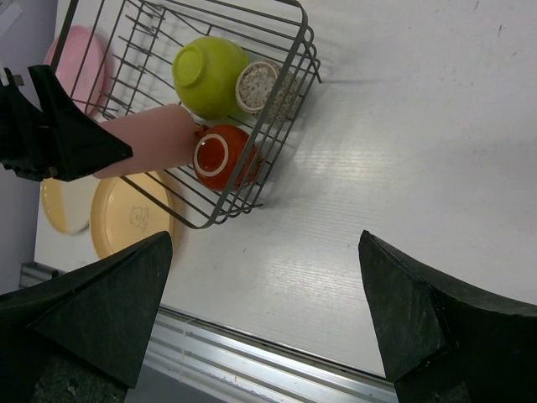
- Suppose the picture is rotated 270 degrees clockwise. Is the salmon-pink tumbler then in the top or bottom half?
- bottom
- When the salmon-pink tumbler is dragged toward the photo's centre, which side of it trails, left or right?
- left
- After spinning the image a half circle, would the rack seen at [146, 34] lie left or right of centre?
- right
